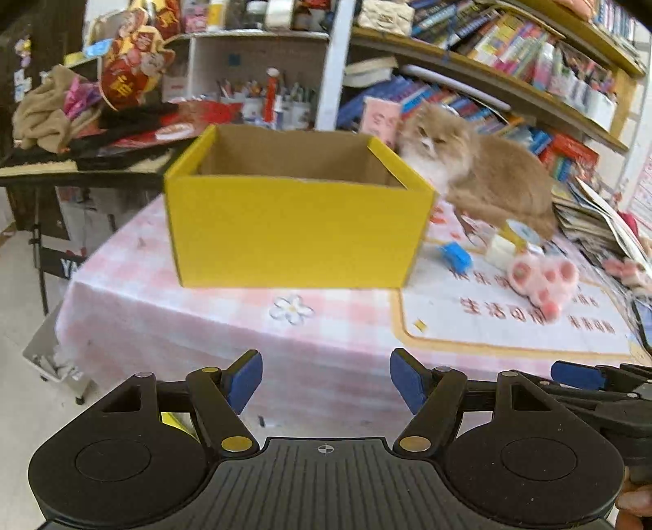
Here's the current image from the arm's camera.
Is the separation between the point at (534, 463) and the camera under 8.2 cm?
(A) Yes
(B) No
A
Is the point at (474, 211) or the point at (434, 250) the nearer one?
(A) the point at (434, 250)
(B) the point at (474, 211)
A
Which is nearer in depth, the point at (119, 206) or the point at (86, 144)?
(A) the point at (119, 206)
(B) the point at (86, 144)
B
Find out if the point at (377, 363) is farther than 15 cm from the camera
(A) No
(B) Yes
B
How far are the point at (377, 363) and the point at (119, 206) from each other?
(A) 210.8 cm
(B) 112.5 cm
B
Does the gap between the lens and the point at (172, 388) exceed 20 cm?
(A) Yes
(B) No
B
